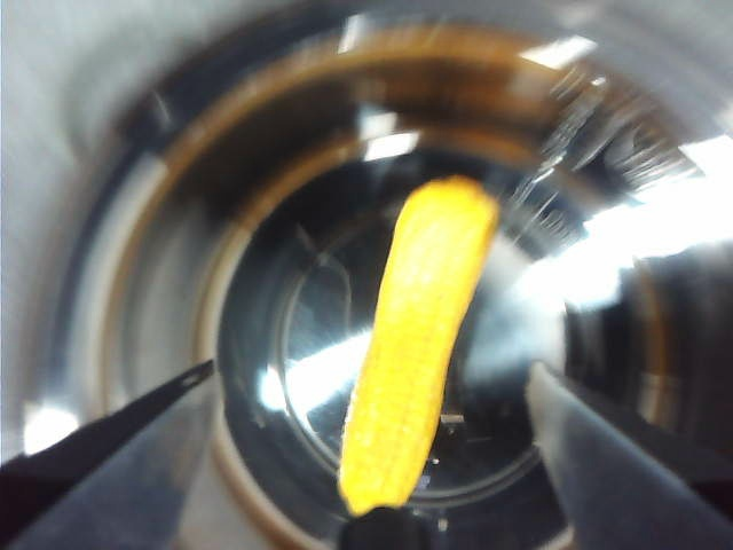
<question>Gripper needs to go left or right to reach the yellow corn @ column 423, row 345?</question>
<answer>The yellow corn @ column 423, row 345? right.</answer>
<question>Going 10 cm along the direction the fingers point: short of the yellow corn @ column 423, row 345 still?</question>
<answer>no</answer>
